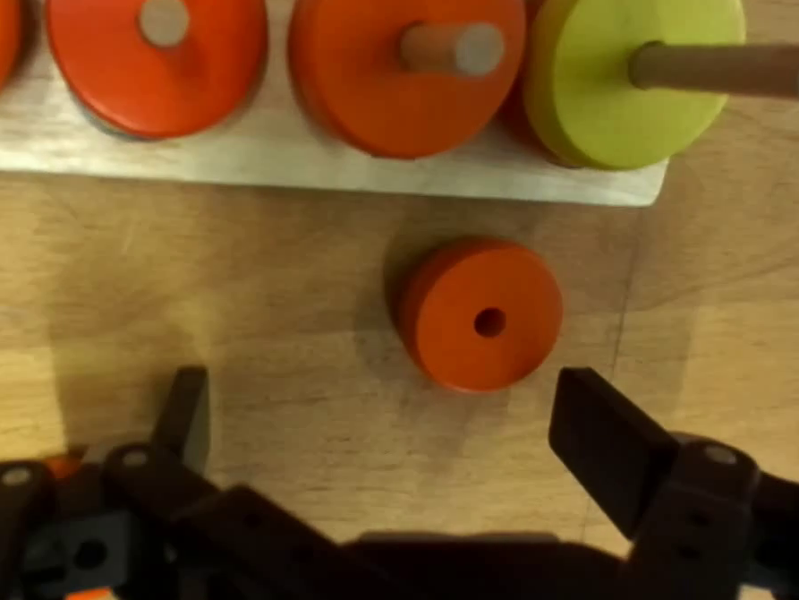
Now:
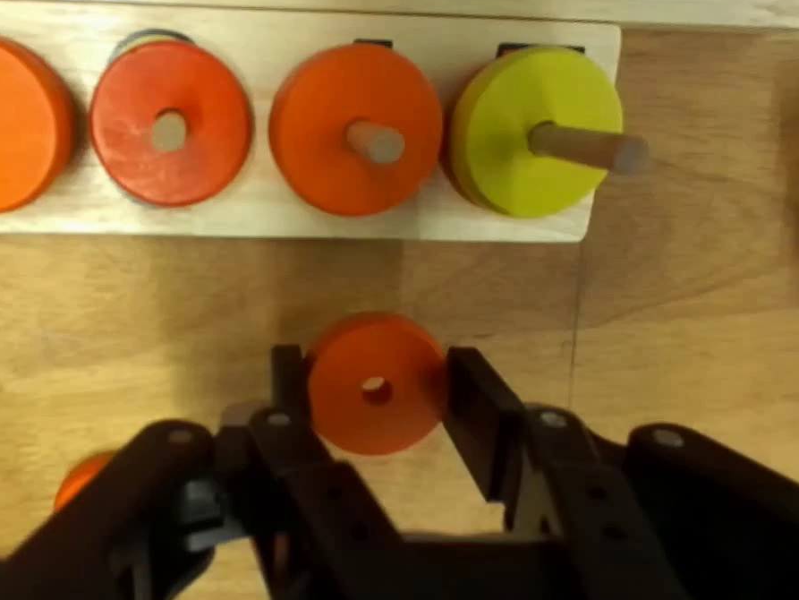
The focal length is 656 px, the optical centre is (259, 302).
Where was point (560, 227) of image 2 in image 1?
[629, 186]
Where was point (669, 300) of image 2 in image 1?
[729, 280]
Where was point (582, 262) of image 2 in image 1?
[638, 233]
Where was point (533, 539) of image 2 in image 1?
on the gripper
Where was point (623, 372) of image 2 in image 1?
[669, 363]
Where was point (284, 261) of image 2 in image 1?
[290, 221]
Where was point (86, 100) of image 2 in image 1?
out of view
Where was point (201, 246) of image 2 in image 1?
[186, 198]
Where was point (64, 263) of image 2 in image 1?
[6, 214]
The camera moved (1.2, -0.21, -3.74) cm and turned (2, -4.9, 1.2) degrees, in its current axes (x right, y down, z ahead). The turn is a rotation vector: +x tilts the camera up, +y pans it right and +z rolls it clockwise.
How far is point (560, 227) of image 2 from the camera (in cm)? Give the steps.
In image 1: (629, 186)
Lens distortion: small
Corrected for the turn = (629, 186) rotated by (-2, 4.9, -1.2) degrees = (702, 195)
Parallax in x = 702 − 560 = 142 px
Pixels from centre = 702 − 259 = 443 px
Depth = (focal length × move right − pixels from centre × move ahead) ÷ parallax = (656 × 1.2 − 443 × (-3.74)) ÷ 142 = (787.2 − (-1656.82)) ÷ 142 = 2444.02 ÷ 142 = 17.2 cm
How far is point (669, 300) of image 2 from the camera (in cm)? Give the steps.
In image 1: (729, 280)
Lens distortion: small
Corrected for the turn = (729, 280) rotated by (-2, 4.9, -1.2) degrees = (819, 291)
Parallax in x = 819 − 669 = 150 px
Pixels from centre = 819 − 259 = 560 px
Depth = (focal length × move right − pixels from centre × move ahead) ÷ parallax = (656 × 1.2 − 560 × (-3.74)) ÷ 150 = (787.2 − (-2094.4)) ÷ 150 = 2881.6 ÷ 150 = 19.2 cm
